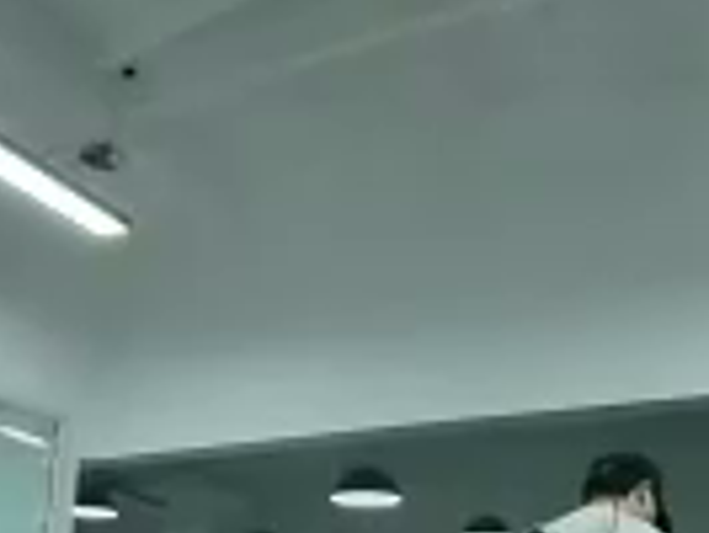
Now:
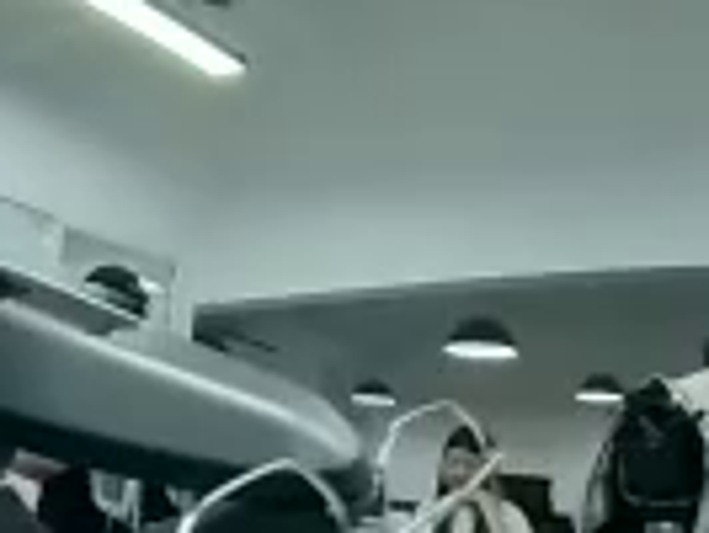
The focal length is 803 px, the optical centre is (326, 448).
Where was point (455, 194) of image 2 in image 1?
[334, 350]
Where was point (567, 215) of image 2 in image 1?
[443, 367]
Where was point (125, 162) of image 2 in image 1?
[9, 320]
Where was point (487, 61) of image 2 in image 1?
[362, 221]
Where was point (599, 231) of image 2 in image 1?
[474, 381]
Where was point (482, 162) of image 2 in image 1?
[359, 318]
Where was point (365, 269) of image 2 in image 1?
[248, 424]
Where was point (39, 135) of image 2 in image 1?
out of view
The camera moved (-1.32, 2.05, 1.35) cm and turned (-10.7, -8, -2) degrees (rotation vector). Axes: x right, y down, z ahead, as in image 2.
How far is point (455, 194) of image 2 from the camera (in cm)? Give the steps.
Match in image 1: (334, 350)
Lens distortion: too large to triangulate
Estimated depth ~ 410.0 cm
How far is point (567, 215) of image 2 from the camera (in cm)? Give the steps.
Match in image 1: (443, 367)
Lens distortion: too large to triangulate
Estimated depth ~ 371.0 cm
